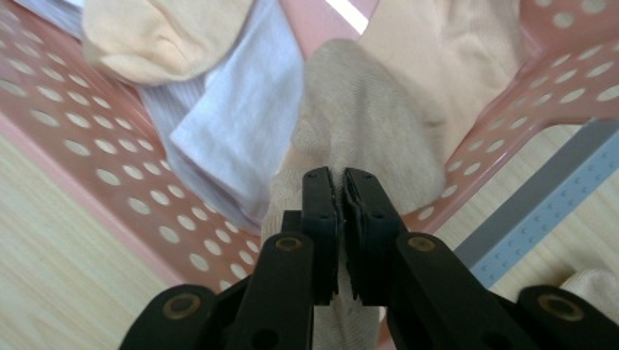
So how far away from us is point (387, 152) in this picture? [mm] -> 143mm
Work out how far point (539, 88) is from the camera's viewpoint. [mm] -> 155mm
From where this photo was taken, how far away is point (59, 91)? [mm] -> 134mm
Where along the depth axis is point (229, 111), counting from the camera? [mm] -> 152mm
